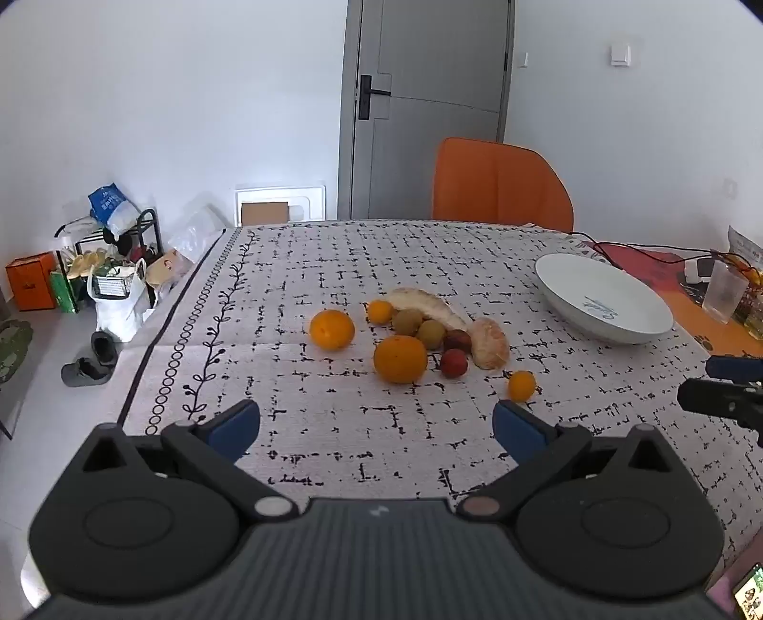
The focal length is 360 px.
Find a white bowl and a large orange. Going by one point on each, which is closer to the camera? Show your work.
White bowl: pixel (613, 306), depth ≈ 41.3 cm
Large orange: pixel (332, 330), depth ≈ 30.0 cm
Comparison: 30.0 < 41.3
Closer to the camera: large orange
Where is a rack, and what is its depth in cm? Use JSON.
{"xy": [147, 220], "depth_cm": 151.8}
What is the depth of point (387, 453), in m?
0.23
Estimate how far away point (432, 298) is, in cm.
36.3
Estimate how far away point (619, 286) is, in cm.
43.3
